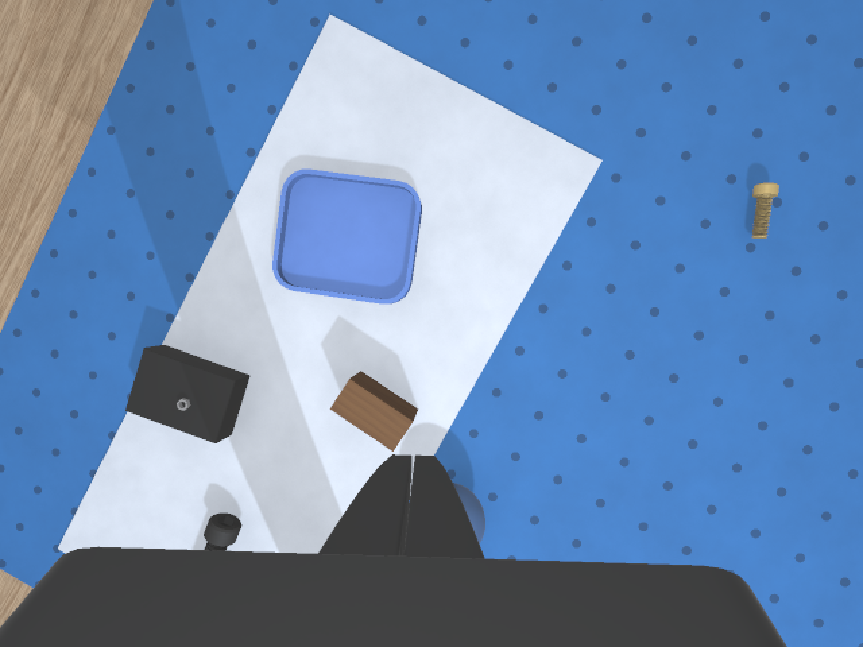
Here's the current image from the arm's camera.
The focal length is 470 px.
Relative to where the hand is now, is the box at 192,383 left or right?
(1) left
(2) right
(1) left
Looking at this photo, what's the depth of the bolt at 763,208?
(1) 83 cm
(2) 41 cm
(2) 41 cm
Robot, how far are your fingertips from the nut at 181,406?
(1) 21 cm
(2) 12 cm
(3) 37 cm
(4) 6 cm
(3) 37 cm
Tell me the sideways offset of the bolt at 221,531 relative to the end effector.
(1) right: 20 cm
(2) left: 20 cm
(2) left: 20 cm
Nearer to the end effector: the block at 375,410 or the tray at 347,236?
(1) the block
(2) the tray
(1) the block
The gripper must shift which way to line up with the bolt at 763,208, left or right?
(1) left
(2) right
(2) right
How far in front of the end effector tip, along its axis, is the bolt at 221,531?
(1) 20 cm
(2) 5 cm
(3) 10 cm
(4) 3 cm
(1) 20 cm
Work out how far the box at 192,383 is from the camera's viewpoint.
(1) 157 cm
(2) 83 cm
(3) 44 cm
(3) 44 cm
